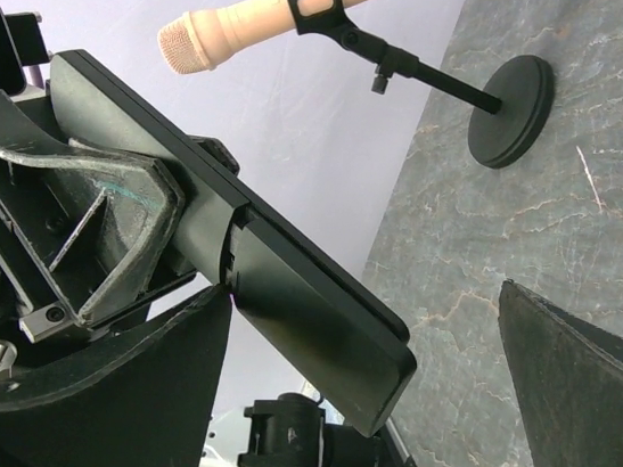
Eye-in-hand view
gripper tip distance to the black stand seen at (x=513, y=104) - 37.7 centimeters
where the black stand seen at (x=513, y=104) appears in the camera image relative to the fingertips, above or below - above
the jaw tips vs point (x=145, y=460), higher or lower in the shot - higher
